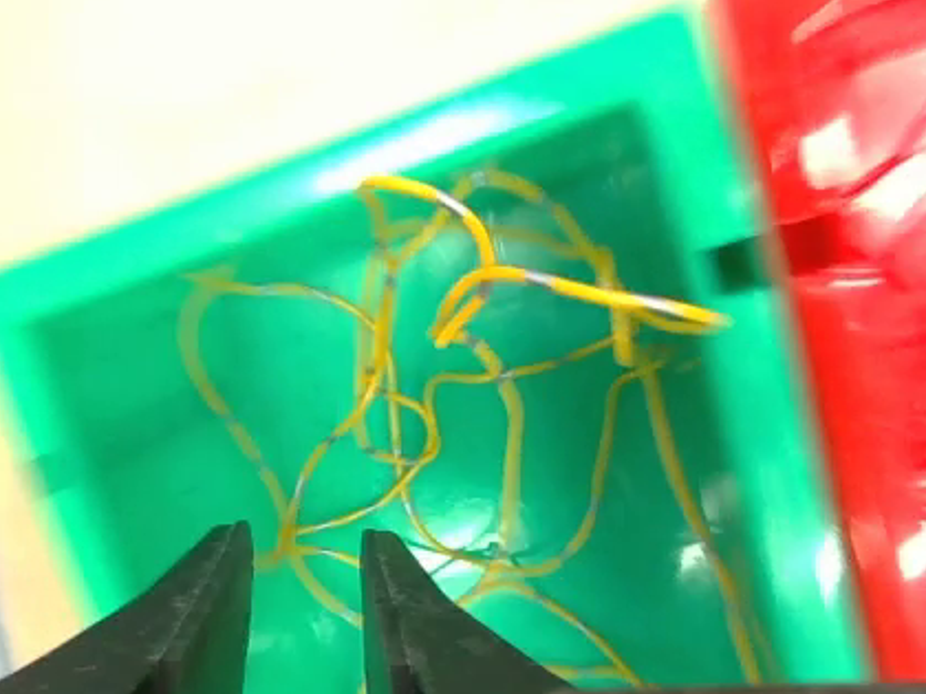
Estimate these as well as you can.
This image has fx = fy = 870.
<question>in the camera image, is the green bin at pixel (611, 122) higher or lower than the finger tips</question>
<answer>higher</answer>
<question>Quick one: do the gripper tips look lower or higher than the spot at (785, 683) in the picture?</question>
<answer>higher</answer>
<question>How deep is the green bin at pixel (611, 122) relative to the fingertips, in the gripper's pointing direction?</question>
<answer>approx. 2.8 cm</answer>
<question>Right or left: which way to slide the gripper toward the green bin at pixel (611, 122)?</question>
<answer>right</answer>
